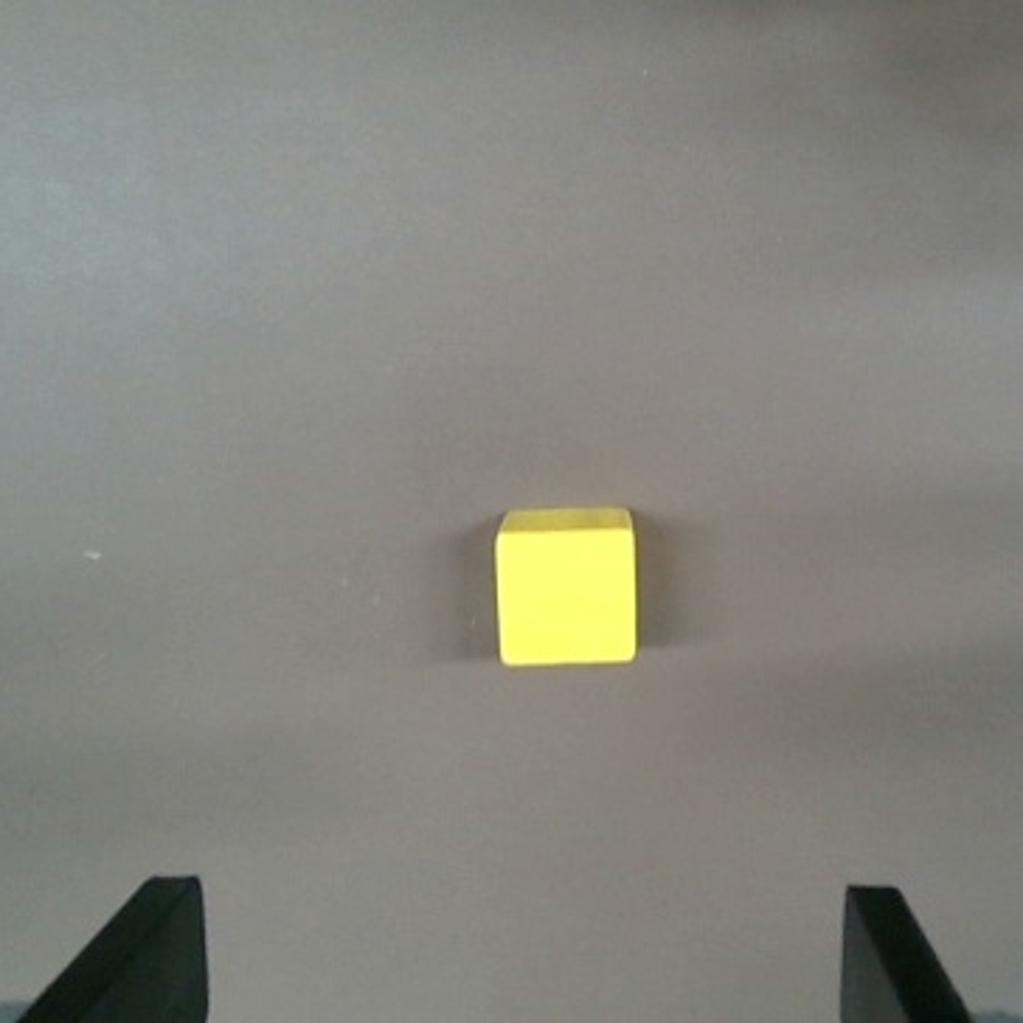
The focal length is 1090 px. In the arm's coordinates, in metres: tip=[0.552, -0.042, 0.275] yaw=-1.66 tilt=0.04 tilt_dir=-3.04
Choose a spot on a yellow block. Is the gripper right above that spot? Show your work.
Yellow block: at (563, 560)
Going straight down, the gripper lands at: (564, 583)
Offset right in the image ≈ 0.000 m
Offset up in the image ≈ 0.009 m
Image right, in the arm's axes = (cos(yaw), sin(yaw)) = (cos(-1.66), sin(-1.66)) = (-0.089, -0.996)
Image up, in the arm's axes = (-sin(yaw), cos(yaw)) = (0.996, -0.089)
Move = offset right × image right + offset up × image up = 0.000 × (-0.089, -0.996) + 0.009 × (0.996, -0.089) = (0.009, -0.001) m
New position = tip + move = (0.552, -0.042) + (0.009, -0.001) = (0.561, -0.043) m
Distance to move = √(0.009² + (-0.001)²) = 0.009 m
Lined up (within 0.02 m)? 0.009 < 0.02, so yes
